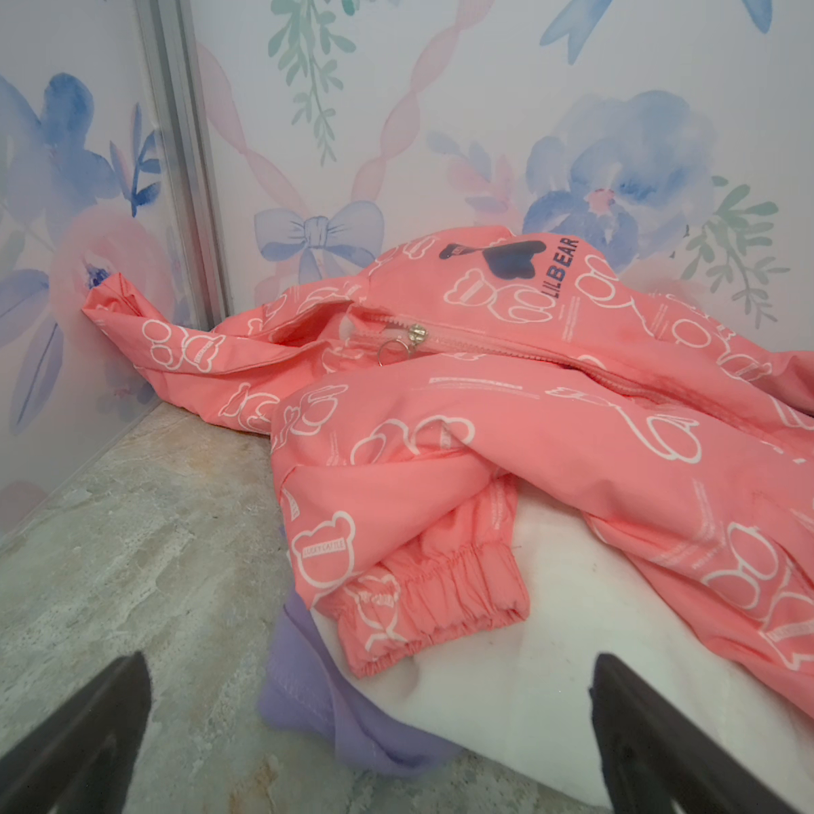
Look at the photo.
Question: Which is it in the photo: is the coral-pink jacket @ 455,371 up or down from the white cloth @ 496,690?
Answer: up

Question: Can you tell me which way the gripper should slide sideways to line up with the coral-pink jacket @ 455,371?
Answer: right

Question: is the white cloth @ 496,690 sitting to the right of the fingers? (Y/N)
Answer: Y

